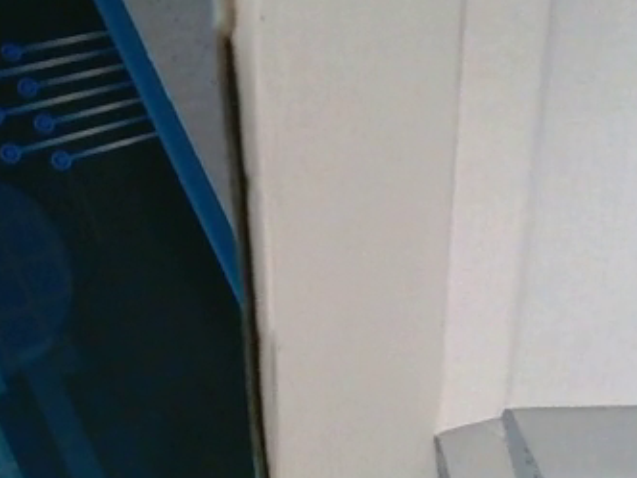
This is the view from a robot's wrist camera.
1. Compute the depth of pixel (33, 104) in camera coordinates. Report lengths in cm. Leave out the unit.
66.3
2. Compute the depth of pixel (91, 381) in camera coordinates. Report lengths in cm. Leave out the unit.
60.0
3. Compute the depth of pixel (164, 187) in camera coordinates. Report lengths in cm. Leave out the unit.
69.4
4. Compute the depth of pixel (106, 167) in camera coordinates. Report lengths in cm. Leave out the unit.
67.4
